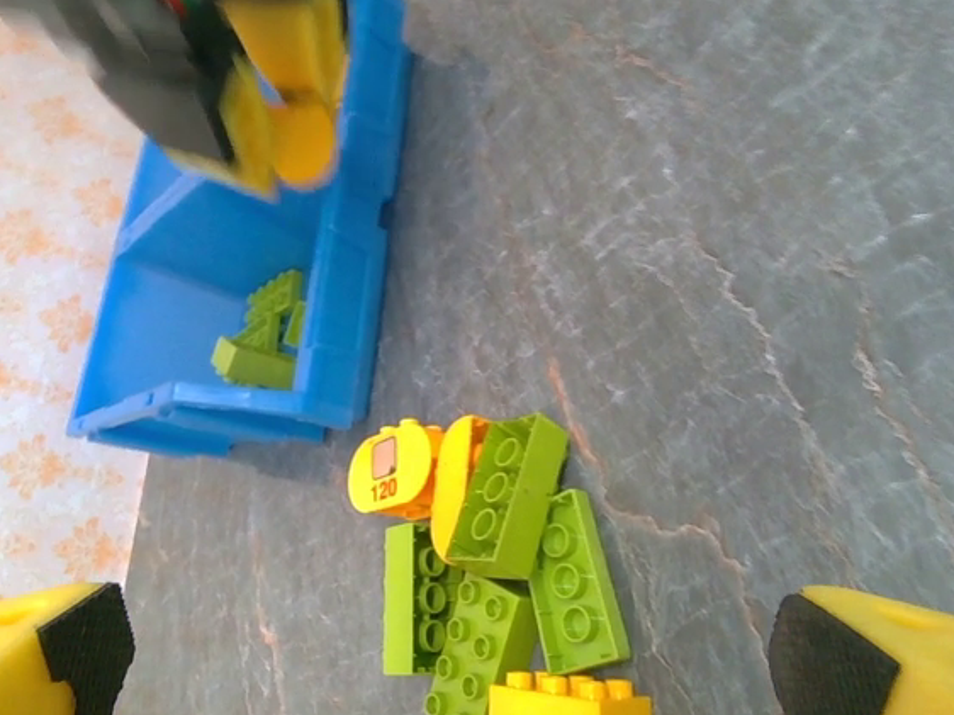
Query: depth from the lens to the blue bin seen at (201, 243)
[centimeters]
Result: About 49.1 cm.
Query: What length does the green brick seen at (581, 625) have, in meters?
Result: About 0.063 m.
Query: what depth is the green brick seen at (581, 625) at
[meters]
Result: About 0.250 m.
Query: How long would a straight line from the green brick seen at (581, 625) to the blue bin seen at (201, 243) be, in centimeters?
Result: About 38.3 cm.
